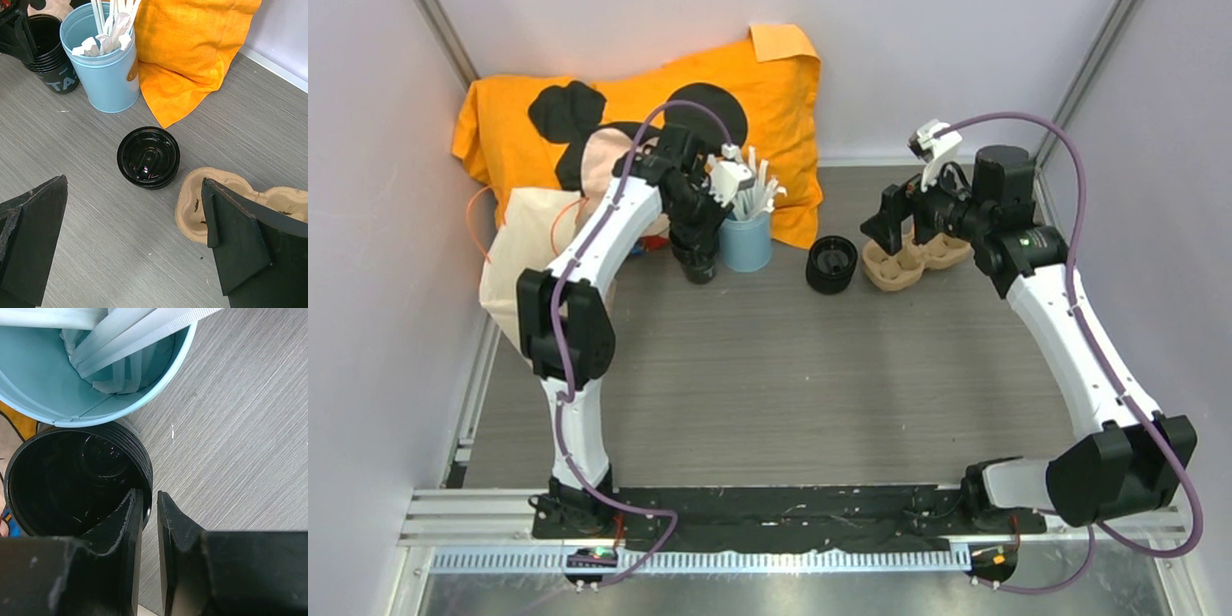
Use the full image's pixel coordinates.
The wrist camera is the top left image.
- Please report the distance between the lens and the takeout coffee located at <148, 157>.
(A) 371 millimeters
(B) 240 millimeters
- (A)
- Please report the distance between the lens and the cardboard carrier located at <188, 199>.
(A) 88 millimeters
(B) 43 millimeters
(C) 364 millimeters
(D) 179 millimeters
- (C)
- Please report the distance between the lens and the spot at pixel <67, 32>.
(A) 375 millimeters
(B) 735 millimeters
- (A)
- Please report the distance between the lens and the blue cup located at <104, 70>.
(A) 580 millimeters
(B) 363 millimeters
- (B)
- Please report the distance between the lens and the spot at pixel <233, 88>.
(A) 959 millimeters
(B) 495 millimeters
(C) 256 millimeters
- (B)
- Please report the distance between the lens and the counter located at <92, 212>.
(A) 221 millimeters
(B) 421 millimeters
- (B)
